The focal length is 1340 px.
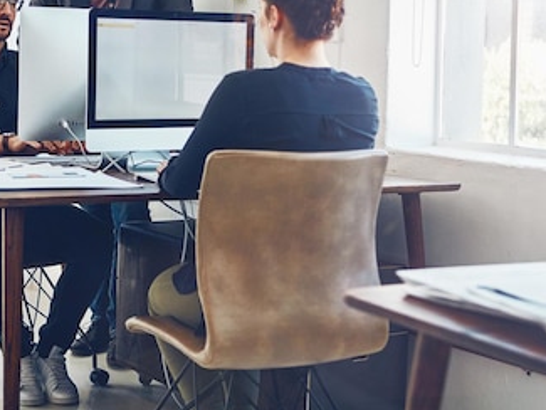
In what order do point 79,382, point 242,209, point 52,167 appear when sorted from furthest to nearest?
point 79,382
point 52,167
point 242,209

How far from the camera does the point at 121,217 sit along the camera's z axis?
4439mm

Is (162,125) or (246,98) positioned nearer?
(246,98)

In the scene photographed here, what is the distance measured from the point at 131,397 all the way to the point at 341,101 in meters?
1.50

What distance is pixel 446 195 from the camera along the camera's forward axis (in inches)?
141

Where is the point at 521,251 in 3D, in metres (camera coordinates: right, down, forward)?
(0.62, 0.11, 3.34)

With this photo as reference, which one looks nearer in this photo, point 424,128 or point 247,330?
point 247,330

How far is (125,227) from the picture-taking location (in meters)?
3.89

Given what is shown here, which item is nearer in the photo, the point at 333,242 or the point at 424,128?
the point at 333,242

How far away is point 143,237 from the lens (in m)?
3.81

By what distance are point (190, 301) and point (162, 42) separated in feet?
3.04

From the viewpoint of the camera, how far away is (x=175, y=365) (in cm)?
307

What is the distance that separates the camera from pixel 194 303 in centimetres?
289

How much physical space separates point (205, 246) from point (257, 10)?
176 centimetres

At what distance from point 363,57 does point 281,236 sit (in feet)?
4.19

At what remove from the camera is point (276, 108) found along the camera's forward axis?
2.74 meters

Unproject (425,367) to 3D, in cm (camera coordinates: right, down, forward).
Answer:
(20, 21, 178)

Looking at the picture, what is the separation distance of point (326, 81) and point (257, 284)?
47 cm

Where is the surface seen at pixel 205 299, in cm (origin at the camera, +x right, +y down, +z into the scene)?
(-13, 19, 264)

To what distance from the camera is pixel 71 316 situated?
12.5 ft

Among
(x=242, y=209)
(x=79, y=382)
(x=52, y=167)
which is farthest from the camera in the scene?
(x=79, y=382)

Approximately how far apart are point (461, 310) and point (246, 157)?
39.0 inches

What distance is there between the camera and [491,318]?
1595 mm
